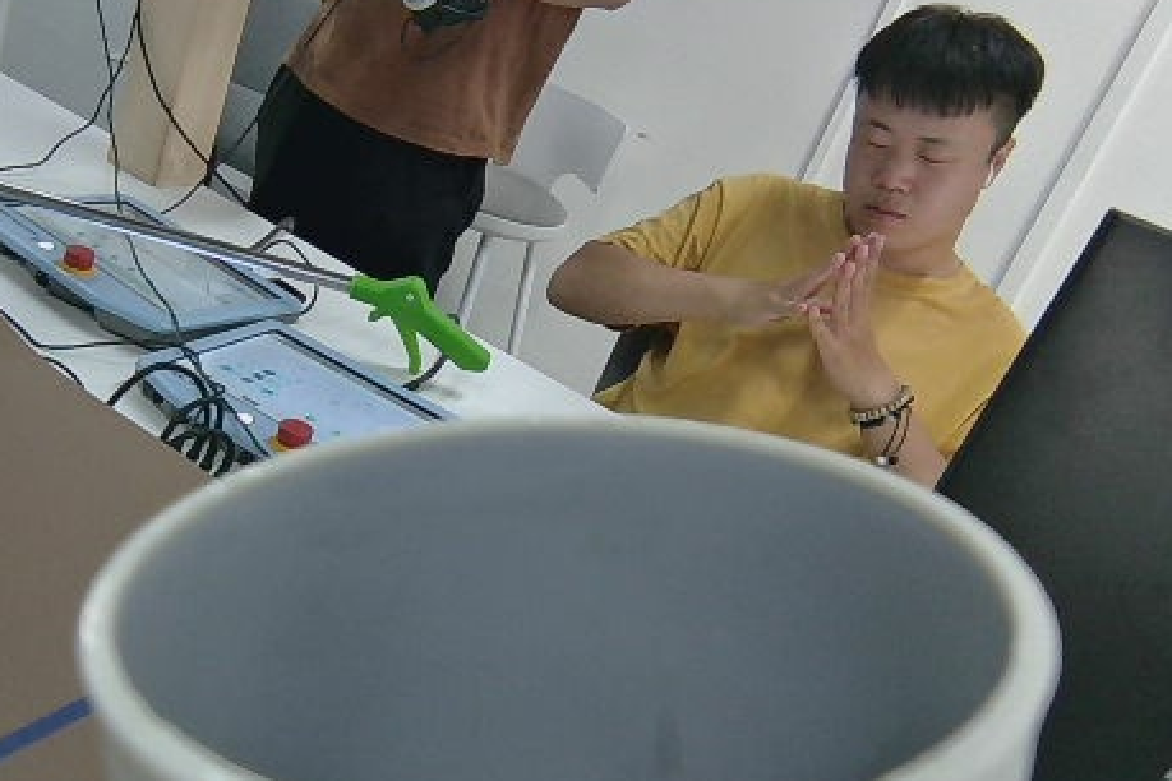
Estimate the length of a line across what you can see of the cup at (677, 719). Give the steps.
Actual span ≈ 8.4 cm
Edge pixels: (100, 719), (1040, 719)
Apparent span = 1040 - 100 = 940 px
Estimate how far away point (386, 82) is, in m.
1.735
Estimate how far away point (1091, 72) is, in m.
2.119
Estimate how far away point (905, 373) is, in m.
1.423
